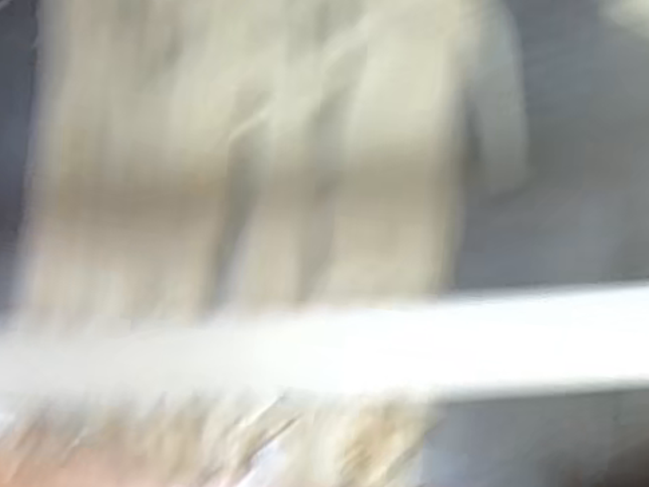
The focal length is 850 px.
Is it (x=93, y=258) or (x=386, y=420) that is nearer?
(x=386, y=420)

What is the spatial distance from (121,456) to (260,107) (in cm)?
24.5

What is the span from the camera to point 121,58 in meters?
0.59

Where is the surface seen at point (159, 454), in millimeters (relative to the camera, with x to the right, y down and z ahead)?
(-105, 136, 543)

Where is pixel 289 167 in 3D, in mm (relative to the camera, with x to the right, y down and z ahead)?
(-22, -48, 558)

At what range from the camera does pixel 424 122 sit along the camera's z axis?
0.55m

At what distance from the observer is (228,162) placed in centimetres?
56.7

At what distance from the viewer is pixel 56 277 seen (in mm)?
580

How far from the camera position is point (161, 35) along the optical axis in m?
0.59

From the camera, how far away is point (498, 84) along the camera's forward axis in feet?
1.78

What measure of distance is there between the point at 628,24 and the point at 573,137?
0.07m

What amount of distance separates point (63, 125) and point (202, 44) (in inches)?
4.26

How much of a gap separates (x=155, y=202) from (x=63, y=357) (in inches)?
4.68

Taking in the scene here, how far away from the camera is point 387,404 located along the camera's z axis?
51.7cm

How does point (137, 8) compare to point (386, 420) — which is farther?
point (137, 8)

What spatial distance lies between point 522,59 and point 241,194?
0.20m

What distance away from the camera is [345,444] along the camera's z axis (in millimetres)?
520

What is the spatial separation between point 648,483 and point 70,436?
14.64 inches

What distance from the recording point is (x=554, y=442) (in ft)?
1.65

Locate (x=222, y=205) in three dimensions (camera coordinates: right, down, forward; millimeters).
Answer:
(-66, -24, 564)
